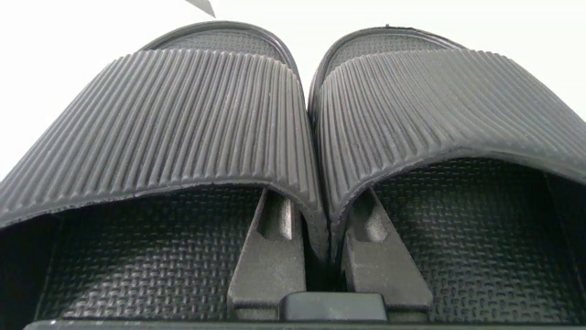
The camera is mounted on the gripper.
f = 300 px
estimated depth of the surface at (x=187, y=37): 0.169m.
